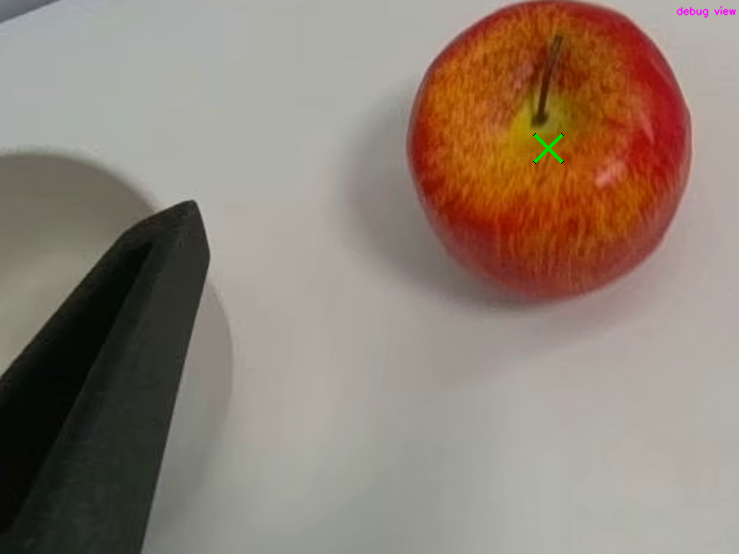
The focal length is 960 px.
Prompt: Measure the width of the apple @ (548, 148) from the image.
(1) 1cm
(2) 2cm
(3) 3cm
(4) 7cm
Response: 4

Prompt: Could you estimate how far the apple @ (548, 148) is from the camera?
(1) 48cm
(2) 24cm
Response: 2

